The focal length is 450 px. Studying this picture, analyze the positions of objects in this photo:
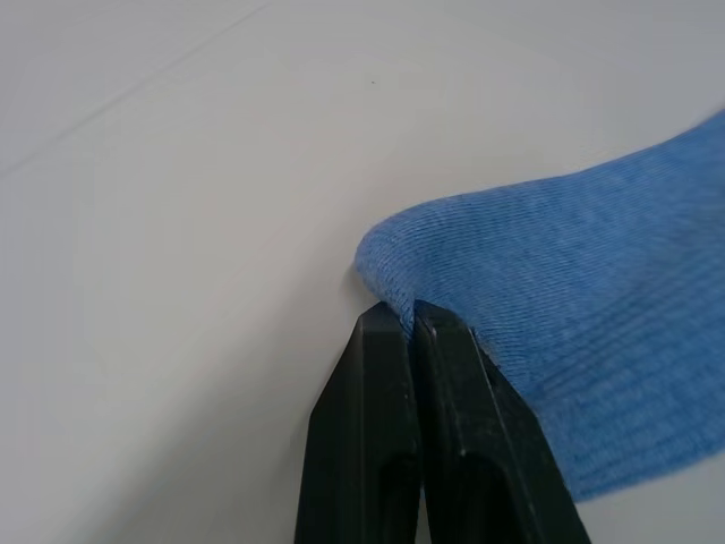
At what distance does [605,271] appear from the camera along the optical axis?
0.104m

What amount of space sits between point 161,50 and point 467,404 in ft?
0.623

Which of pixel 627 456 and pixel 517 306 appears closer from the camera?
pixel 627 456

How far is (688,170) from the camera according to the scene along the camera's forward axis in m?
0.124

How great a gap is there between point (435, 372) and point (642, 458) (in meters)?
0.045

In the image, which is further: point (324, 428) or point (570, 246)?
point (570, 246)

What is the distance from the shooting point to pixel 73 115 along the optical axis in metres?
0.159

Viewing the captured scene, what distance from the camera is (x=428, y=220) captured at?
0.103 meters

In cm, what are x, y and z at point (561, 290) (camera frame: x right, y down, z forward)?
(4.5, 0.4, 10.2)

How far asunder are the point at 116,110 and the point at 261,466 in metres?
0.139

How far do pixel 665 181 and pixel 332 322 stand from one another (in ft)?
0.322

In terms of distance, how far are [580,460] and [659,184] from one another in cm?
8.1

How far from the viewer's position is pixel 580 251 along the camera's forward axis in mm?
108

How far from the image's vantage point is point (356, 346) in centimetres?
7.3

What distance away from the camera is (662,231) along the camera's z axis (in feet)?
0.364

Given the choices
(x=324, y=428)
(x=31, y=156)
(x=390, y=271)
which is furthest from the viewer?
(x=31, y=156)

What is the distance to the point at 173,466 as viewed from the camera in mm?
88

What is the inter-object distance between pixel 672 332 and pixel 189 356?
102 mm

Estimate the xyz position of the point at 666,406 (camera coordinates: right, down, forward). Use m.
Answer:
(0.056, 0.025, 0.082)

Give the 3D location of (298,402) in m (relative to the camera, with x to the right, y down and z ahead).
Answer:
(-0.013, 0.027, 0.094)

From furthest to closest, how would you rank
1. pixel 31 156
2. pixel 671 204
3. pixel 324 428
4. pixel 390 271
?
pixel 31 156, pixel 671 204, pixel 390 271, pixel 324 428

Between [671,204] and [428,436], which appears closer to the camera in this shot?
[428,436]

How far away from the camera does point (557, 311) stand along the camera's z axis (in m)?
0.099
